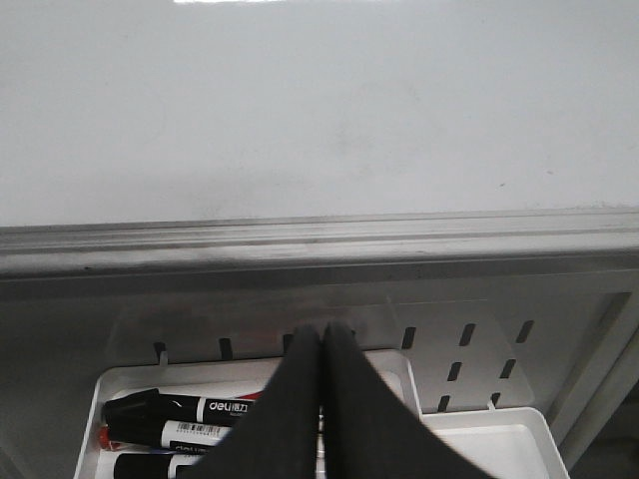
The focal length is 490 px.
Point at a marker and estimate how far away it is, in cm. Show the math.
Position in the image: (190, 438)
Edges: (163, 447), (165, 422)
Apparent size = √((165 − 163)² + (447 − 422)²) = 25 px
True size ≈ 1.4 cm
Depth = focal length × true size ÷ apparent size = 490 × 1.4 ÷ 25 = 27.4 cm
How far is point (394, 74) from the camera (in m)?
0.211
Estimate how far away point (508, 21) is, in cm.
21.6
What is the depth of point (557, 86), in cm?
21.5
